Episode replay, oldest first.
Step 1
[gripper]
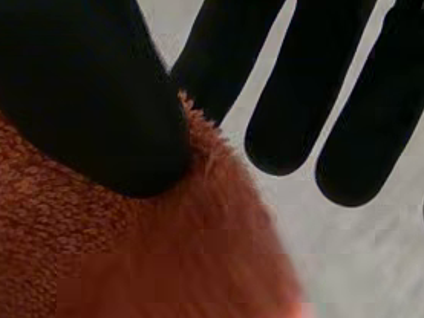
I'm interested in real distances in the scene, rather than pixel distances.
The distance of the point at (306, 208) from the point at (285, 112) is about 14.7 in.
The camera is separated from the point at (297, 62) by 5.3 in.
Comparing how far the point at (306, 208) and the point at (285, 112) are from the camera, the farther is the point at (306, 208).
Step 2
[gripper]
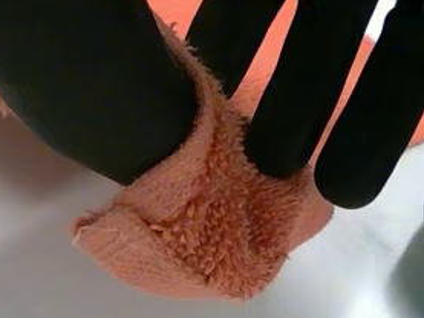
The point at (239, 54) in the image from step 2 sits 5.5 in from the camera.
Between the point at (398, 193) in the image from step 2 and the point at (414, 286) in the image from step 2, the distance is 2.6 in.
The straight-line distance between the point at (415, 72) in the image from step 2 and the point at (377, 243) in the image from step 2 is 6.0 in.
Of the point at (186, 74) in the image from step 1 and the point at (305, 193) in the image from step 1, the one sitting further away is the point at (305, 193) in the image from step 1.
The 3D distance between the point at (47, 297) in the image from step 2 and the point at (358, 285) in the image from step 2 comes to 5.0 in.
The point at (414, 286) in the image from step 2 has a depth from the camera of 10.0 in.
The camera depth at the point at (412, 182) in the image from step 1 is 19.5 in.
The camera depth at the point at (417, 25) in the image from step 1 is 5.0 in.
